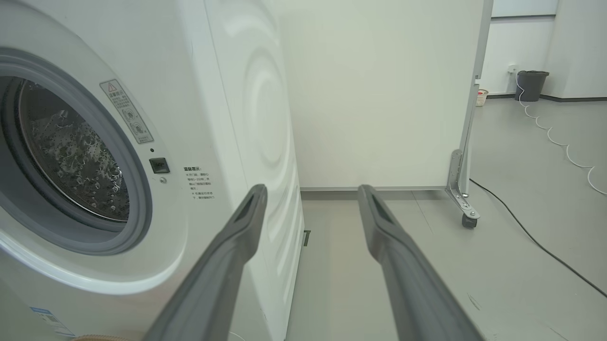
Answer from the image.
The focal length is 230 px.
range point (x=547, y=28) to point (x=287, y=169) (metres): 3.70
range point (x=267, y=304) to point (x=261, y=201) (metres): 0.36
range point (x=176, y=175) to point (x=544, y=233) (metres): 1.05
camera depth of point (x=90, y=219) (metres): 0.44
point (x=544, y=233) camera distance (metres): 0.72
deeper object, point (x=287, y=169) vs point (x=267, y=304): point (x=287, y=169)
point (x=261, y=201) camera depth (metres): 0.10
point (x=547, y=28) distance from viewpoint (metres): 2.38
